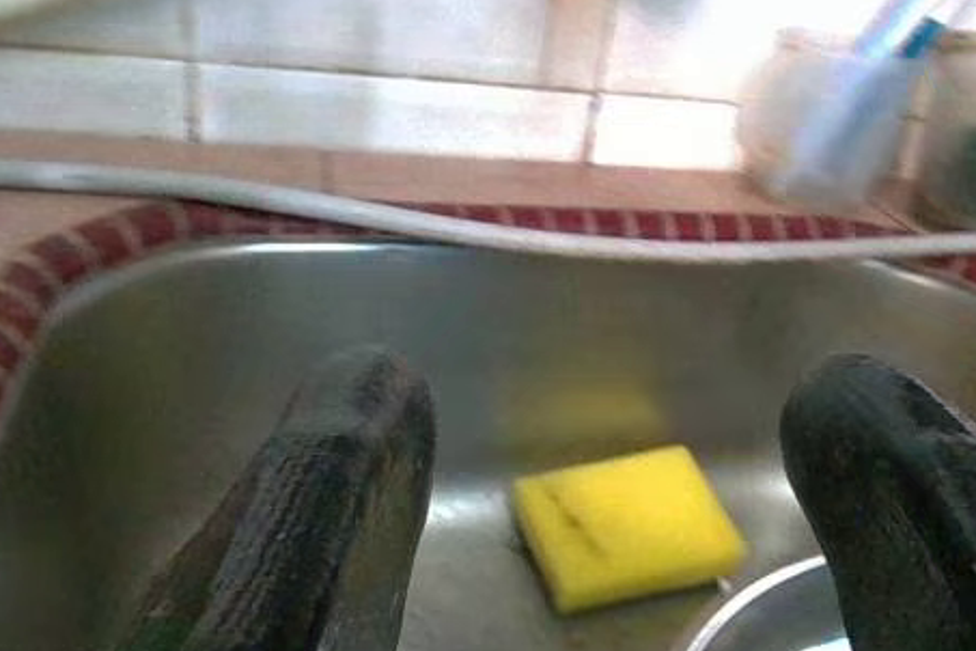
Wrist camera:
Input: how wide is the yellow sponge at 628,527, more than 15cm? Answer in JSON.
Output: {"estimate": false}
